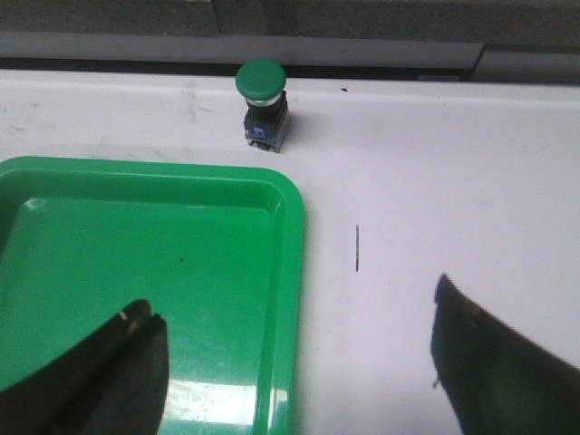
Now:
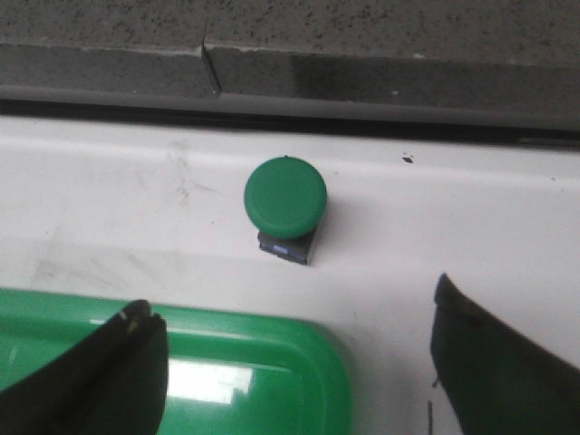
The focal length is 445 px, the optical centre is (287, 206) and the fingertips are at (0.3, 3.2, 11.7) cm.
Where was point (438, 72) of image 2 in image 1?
[349, 7]
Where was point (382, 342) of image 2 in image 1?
[326, 193]
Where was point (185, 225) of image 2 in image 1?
[193, 132]
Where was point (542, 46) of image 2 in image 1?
out of view
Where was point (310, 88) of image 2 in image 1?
[276, 26]
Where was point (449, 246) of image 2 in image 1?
[373, 140]
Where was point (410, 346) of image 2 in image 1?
[344, 195]
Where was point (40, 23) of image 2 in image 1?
out of view
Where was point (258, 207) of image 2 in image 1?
[244, 82]
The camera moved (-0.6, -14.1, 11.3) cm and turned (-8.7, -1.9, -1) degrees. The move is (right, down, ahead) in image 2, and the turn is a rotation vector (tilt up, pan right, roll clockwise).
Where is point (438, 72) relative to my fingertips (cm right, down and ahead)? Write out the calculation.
In image 1: (349, 7)
Lens distortion: small
Corrected for the turn = (349, 7) rotated by (8.7, 1.9, 1) degrees = (375, -81)
Shift in y = -81 - 72 = -153 px
Pixels from centre = -81 - 206 = -287 px
Depth = (focal length * move down - pixels from centre * move ahead) / shift = (445 * (-14.1) - (-287) * 11.3) / (-153) = (-6274.5 - (-3243.1)) / (-153) = -3031.4 / (-153) = 19.8 cm
Right of the camera = (x - centre x) * depth / focal length = (438 - 287) * 19.8 / 445 = 6.7 cm
Down from the camera = (y - centre y) * depth / focal length = (72 - 206) * 19.8 / 445 = -6.0 cm
Offset = (right, down, depth) - fingertips = (6.7, -6.0, 19.8) - (0.3, 3.2, 11.7) = (6.4, -9.2, 8.1) cm
Would closing now pinch that exact spot? no
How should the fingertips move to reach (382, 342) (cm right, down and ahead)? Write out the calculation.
In image 1: (326, 193)
Lens distortion: small
Corrected for the turn = (326, 193) rotated by (8.7, 1.9, 1) degrees = (343, 125)
Shift in y = 125 - 342 = -217 px
Pixels from centre = 125 - 206 = -81 px
Depth = (focal length * move down - pixels from centre * move ahead) / shift = (445 * (-14.1) - (-81) * 11.3) / (-217) = (-6274.5 - (-915.3)) / (-217) = -5359.2 / (-217) = 24.7 cm
Right of the camera: about 5.3 cm
Down from the camera: about 7.4 cm
Offset = (right, down, depth) - fingertips = (5.3, 7.4, 24.7) - (0.3, 3.2, 11.7) = (5.0, 4.2, 13.0) cm
Would closing now pinch that exact spot? no
